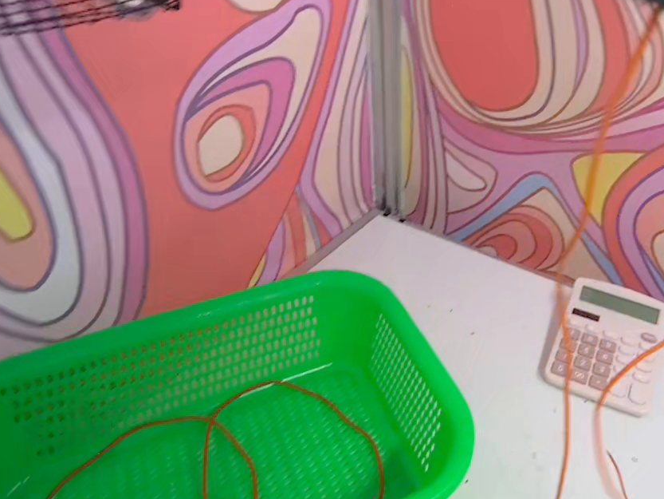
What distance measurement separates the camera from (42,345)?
56.6 cm

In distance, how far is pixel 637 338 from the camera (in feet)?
1.80

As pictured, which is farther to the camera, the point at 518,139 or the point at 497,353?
the point at 518,139

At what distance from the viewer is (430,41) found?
0.72 metres

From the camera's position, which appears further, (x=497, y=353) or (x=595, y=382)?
(x=497, y=353)

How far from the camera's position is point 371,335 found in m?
0.56

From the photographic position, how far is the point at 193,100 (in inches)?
23.57

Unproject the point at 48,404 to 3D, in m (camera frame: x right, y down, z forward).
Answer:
(-0.217, 0.119, 0.535)

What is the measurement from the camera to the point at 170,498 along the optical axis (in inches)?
20.09

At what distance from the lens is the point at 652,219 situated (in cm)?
60.7

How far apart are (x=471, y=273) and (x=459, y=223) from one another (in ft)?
0.47

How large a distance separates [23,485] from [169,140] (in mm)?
298

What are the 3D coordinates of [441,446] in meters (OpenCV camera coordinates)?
(0.091, 0.152, 0.435)

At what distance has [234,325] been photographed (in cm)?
55.9

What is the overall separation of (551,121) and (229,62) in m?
0.38

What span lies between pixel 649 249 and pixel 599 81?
22.2cm

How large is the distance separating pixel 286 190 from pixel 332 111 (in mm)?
118

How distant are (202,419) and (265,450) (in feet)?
0.22

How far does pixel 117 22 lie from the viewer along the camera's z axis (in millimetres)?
528

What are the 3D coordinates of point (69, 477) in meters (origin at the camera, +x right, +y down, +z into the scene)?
(-0.202, 0.177, 0.535)

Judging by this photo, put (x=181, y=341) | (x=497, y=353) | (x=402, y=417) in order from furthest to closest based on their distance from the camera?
(x=497, y=353) > (x=181, y=341) > (x=402, y=417)

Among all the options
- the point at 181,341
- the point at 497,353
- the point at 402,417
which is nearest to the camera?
the point at 402,417
